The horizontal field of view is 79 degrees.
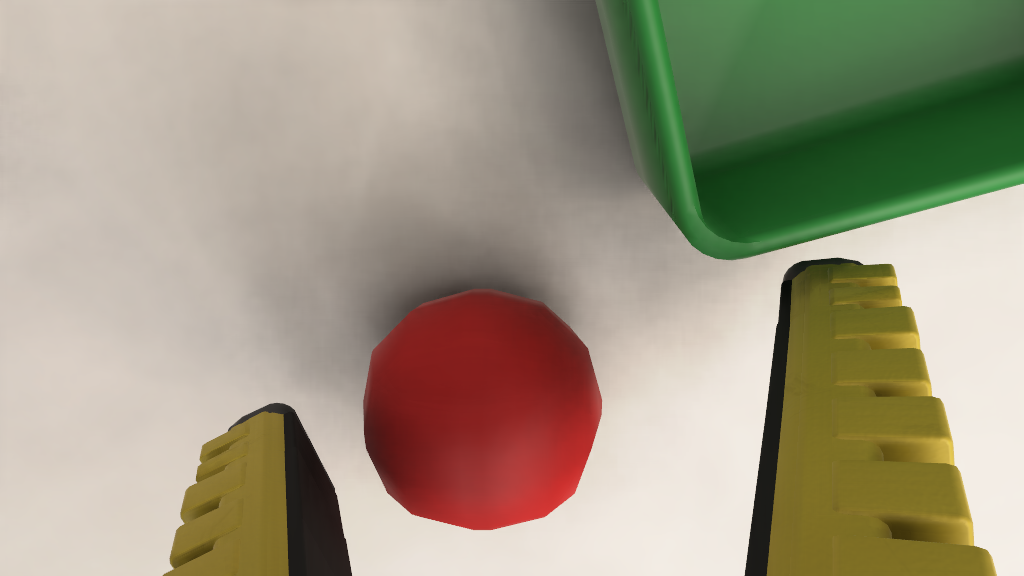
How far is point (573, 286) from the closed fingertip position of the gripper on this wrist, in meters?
0.040

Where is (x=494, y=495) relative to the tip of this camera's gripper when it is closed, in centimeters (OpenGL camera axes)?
(-1.0, -2.0, 0.9)

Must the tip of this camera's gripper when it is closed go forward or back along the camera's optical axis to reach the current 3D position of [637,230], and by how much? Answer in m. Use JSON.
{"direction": "forward", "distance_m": 0.024}

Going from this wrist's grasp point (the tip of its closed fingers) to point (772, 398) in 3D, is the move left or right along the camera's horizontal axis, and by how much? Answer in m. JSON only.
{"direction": "right", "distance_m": 0.032}

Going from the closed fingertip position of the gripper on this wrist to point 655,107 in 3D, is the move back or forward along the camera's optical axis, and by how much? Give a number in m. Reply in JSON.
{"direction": "back", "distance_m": 0.039}

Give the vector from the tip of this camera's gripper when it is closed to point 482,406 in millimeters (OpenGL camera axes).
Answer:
(-12, -1, 14)

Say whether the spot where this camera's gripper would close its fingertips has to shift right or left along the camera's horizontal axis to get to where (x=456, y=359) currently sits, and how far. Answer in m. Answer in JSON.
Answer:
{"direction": "left", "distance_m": 0.018}

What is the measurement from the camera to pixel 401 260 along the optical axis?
0.551 ft

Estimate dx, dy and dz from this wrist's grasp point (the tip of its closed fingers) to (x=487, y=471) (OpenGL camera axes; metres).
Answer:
(-0.011, -0.014, 0.012)

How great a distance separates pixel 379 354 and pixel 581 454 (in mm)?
51

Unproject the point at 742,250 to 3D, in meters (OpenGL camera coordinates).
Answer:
(0.039, 0.006, -0.107)

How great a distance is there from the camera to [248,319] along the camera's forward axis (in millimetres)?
176

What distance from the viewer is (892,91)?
0.473ft

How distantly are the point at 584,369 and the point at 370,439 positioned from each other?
5.0cm

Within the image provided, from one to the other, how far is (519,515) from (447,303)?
0.049 metres

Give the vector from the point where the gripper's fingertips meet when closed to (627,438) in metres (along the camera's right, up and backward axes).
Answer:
(0.028, -0.022, -0.049)

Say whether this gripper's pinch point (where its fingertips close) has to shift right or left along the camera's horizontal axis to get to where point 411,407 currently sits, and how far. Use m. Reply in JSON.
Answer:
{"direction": "left", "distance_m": 0.027}

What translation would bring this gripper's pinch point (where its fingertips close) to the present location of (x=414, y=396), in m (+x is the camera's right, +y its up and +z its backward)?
(-0.026, 0.001, 0.011)

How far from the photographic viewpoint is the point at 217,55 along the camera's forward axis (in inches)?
5.90

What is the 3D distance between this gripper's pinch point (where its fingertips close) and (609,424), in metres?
0.055
